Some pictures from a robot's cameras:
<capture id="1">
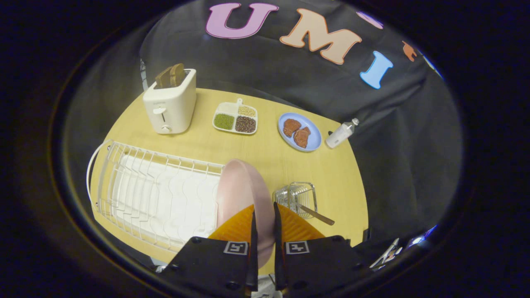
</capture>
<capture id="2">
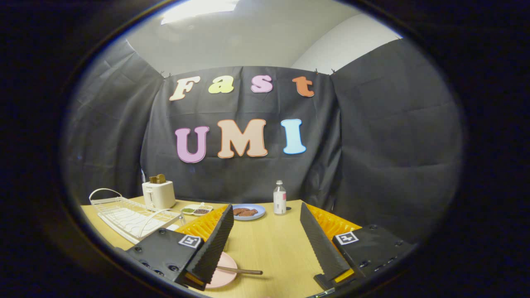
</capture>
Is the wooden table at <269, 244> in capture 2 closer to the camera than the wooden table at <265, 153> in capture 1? yes
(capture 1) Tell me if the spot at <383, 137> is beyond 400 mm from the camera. yes
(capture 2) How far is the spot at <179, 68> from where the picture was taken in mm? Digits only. 1449
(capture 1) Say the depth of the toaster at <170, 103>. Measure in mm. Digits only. 251
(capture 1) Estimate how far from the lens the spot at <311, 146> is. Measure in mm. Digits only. 505
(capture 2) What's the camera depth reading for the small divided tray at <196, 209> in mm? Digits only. 563
